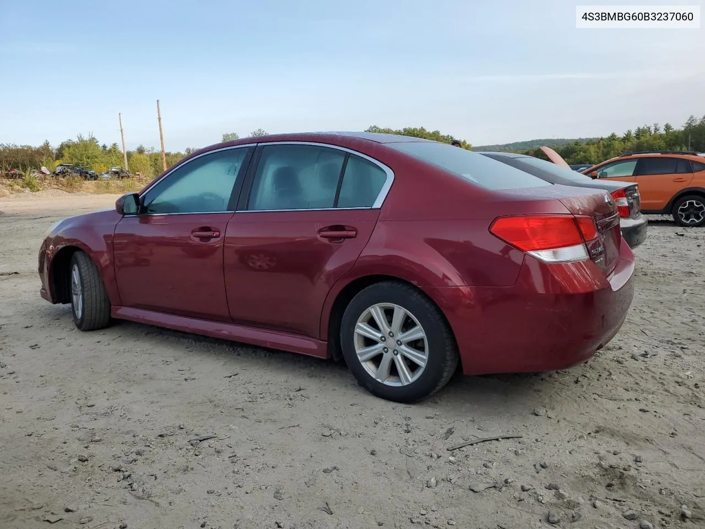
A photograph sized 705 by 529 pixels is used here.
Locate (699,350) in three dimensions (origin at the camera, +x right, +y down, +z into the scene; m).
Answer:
(2.38, 0.59, 4.11)

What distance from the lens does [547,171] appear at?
7523mm

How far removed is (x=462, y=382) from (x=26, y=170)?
139 ft

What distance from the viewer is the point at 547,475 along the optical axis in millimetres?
2576

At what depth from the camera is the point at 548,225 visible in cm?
290

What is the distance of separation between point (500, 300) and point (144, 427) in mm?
1970

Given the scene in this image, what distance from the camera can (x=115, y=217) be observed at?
476 cm

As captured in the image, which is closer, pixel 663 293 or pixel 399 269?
pixel 399 269

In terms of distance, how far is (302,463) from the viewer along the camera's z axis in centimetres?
276

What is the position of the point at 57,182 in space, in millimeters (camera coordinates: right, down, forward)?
(-16631, -4603, 33594)

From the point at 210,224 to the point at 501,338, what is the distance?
212cm

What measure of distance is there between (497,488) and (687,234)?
10.2 metres

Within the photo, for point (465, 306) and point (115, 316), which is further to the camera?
point (115, 316)

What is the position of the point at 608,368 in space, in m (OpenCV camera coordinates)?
(1.64, 0.67, 3.82)

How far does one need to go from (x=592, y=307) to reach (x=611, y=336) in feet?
1.30

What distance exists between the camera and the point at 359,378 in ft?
11.5

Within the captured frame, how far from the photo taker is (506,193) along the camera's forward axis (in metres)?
3.08

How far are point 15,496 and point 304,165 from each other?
235 centimetres

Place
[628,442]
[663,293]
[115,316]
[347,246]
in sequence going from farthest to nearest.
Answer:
[663,293] → [115,316] → [347,246] → [628,442]

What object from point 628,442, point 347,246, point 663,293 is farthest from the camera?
point 663,293

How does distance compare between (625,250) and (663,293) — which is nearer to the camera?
(625,250)

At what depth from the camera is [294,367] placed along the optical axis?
4.07 metres

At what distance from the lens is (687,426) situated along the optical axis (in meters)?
2.99
